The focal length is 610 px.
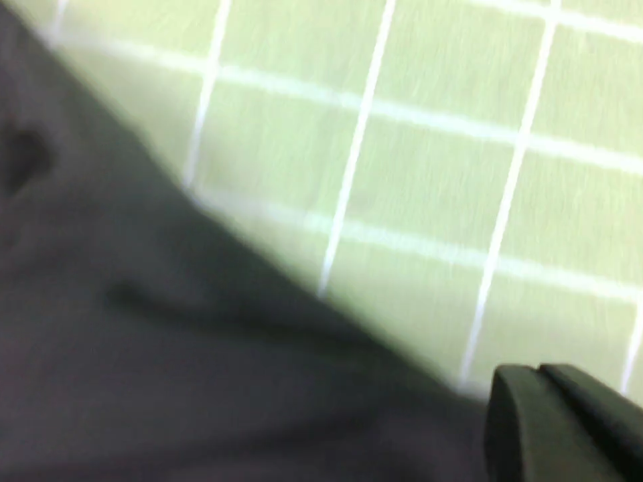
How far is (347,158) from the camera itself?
0.589ft

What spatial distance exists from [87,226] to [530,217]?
0.131m

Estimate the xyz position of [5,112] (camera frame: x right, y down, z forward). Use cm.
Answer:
(-9.4, -3.8, 18.0)

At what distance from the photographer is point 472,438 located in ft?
0.586

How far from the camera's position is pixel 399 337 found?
0.590 feet

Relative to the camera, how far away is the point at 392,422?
18.0cm

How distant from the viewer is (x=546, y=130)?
0.587 feet

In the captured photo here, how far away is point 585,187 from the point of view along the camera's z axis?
17.9 centimetres

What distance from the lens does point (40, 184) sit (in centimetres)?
18.0

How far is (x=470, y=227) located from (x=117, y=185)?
105 millimetres

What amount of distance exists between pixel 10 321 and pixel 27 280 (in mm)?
13

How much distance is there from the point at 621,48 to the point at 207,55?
120 mm

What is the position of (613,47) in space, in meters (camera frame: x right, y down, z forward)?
(0.084, -0.056, 0.179)

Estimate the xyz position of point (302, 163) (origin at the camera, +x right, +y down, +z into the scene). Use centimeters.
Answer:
(-0.6, -2.3, 17.9)

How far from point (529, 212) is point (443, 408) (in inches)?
2.48

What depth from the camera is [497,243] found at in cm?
17.9

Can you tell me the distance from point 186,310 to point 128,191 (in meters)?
0.039

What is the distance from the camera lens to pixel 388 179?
179 millimetres
